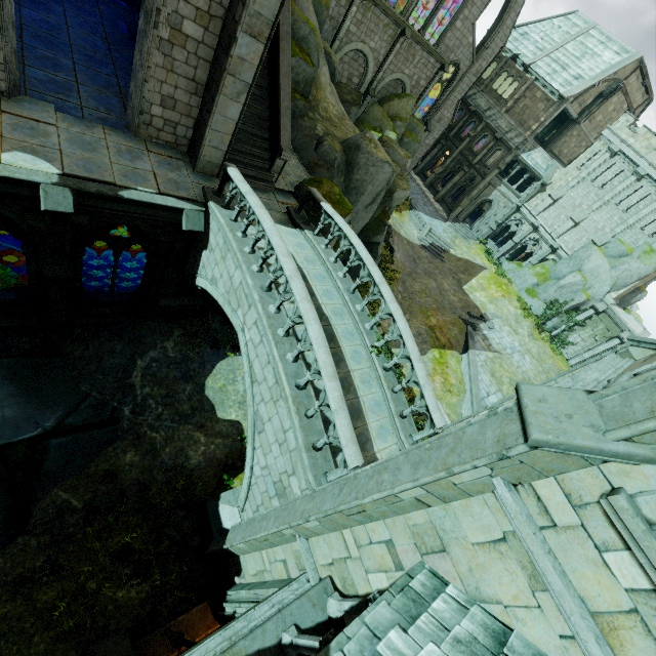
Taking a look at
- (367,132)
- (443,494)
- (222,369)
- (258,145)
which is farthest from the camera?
(367,132)

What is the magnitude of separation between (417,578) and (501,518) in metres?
1.51

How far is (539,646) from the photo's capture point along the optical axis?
356cm

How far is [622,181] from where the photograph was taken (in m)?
31.3

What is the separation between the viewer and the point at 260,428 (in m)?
8.52

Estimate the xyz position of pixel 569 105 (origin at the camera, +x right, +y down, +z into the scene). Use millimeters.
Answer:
(23987, -22154, 32594)

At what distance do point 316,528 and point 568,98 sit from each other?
43.7m

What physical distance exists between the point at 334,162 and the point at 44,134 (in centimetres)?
1056

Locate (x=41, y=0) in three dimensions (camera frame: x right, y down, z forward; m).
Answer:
(-10.00, -11.44, 11.45)

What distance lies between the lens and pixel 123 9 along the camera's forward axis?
14398 mm

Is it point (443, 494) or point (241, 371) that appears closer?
point (443, 494)

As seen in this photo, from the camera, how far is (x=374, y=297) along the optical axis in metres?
9.71

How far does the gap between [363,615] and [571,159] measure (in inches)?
2127

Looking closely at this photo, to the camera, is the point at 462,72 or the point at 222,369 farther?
the point at 462,72

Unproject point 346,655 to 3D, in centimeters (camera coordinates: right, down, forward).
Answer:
(20, 342, 342)

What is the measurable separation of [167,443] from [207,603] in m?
4.99

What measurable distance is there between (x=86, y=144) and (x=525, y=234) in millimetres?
40945

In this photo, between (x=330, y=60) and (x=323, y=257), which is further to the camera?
(x=330, y=60)

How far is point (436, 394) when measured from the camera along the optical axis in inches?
834

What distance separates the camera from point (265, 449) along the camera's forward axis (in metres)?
8.38

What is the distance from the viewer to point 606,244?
1266 inches

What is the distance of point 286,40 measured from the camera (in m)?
11.7

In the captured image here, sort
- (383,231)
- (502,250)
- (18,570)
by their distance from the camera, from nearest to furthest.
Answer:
(18,570) → (383,231) → (502,250)
